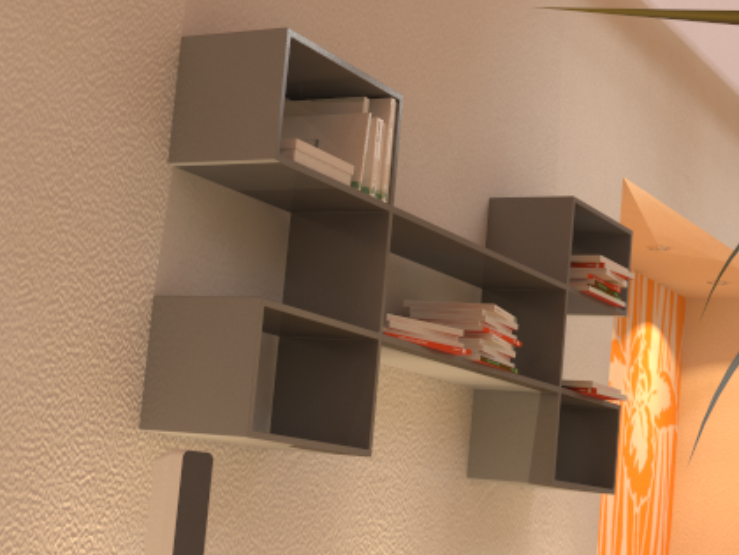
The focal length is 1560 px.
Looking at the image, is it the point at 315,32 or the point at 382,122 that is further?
the point at 315,32

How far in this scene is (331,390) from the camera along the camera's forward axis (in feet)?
11.0

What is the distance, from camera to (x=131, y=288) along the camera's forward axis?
2.98 m

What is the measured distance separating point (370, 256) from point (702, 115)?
124 inches

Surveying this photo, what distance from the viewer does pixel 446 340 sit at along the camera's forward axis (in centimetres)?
357

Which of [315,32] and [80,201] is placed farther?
[315,32]

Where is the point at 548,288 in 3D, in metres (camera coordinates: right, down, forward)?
(0.48, 0.03, 4.26)

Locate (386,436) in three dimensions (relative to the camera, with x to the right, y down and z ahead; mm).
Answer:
(41, 396, 3900)

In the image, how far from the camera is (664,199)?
5.77 metres

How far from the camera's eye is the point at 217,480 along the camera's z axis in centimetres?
325

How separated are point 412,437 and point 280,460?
2.10 feet

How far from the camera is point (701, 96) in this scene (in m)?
6.15

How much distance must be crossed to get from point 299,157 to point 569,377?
213 centimetres

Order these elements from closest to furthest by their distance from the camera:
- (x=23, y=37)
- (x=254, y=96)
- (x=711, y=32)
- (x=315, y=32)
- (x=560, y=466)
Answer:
(x=23, y=37), (x=254, y=96), (x=315, y=32), (x=560, y=466), (x=711, y=32)

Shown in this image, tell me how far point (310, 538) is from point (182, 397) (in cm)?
75

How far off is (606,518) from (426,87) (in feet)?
11.2

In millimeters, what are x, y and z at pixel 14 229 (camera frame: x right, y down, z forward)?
(-618, -83, 2697)

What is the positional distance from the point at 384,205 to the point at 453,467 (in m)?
1.13

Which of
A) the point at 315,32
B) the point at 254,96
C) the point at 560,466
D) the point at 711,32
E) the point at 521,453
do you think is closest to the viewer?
the point at 254,96

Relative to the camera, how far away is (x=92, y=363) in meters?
2.88

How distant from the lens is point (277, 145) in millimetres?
2972

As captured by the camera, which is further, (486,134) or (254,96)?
(486,134)

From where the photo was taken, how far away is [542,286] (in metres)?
4.24
